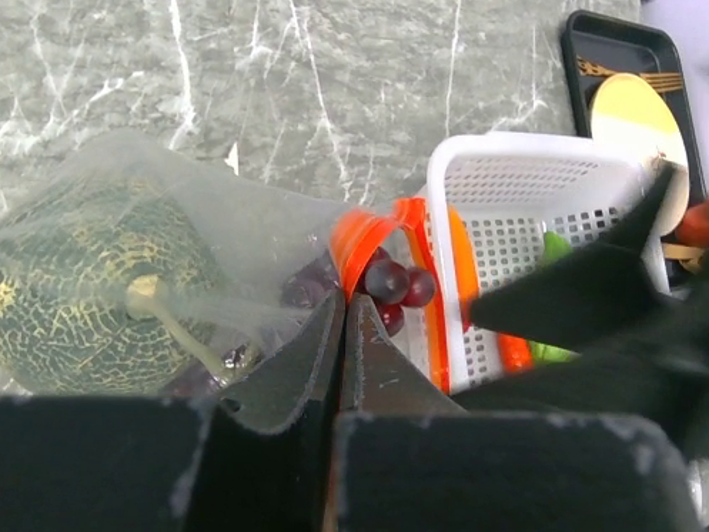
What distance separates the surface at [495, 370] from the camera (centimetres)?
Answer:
Approximately 51.3 cm.
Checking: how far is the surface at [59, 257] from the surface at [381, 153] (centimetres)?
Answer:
Approximately 27.0 cm.
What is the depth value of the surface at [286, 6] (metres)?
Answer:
Approximately 0.449 m.
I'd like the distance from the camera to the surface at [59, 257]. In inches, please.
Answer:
Approximately 12.3 in.
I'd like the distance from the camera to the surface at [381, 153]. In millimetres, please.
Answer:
Approximately 483 mm.
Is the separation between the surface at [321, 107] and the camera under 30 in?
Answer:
Yes.
